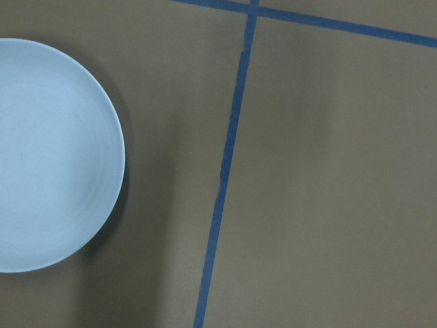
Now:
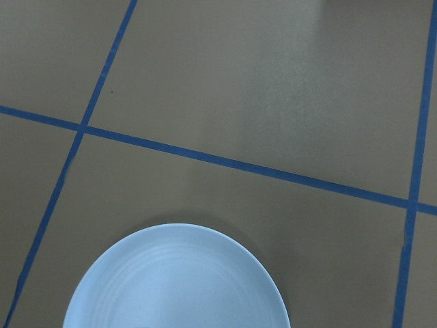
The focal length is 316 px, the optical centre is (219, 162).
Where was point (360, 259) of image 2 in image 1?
[201, 67]
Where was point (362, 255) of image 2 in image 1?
[202, 63]
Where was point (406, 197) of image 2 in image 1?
[248, 2]
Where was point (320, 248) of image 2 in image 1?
[161, 59]
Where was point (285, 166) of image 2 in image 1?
out of view
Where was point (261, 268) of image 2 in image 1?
[93, 78]
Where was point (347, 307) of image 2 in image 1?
[188, 113]
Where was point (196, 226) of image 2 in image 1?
[21, 40]
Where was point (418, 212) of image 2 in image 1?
[258, 17]
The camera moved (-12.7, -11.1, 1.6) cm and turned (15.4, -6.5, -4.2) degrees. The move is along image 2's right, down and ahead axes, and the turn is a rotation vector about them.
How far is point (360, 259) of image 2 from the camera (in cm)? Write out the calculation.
In image 1: (201, 67)
Lens distortion: small
Corrected for the turn = (201, 67) rotated by (-15.4, 6.5, 4.2) degrees = (241, 155)
Shift in x = 241 - 360 = -119 px
Pixels from centre = 241 - 219 = 22 px
Depth = (focal length * move right - pixels from centre * move ahead) / shift = (316 * (-12.7) - 22 * 1.6) / (-119) = (-4013.2 - 35.2) / (-119) = -4048.4 / (-119) = 34.0 cm
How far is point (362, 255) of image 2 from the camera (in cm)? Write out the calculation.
In image 1: (202, 63)
Lens distortion: small
Corrected for the turn = (202, 63) rotated by (-15.4, 6.5, 4.2) degrees = (242, 151)
Shift in x = 242 - 362 = -120 px
Pixels from centre = 242 - 219 = 23 px
Depth = (focal length * move right - pixels from centre * move ahead) / shift = (316 * (-12.7) - 23 * 1.6) / (-120) = (-4013.2 - 36.8) / (-120) = -4050 / (-120) = 33.8 cm
